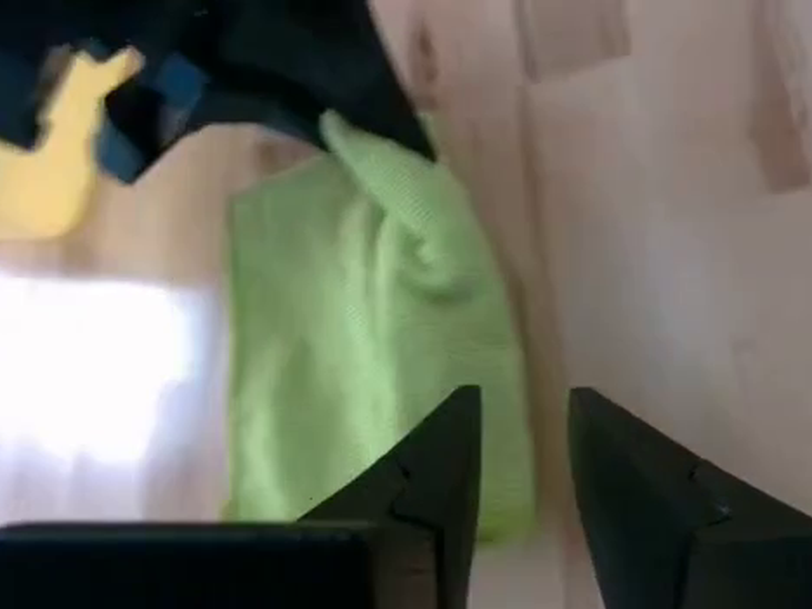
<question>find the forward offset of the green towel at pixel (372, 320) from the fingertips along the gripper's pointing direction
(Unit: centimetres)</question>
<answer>7.7 cm</answer>
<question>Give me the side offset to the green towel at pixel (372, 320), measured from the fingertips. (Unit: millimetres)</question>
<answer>left by 47 mm</answer>
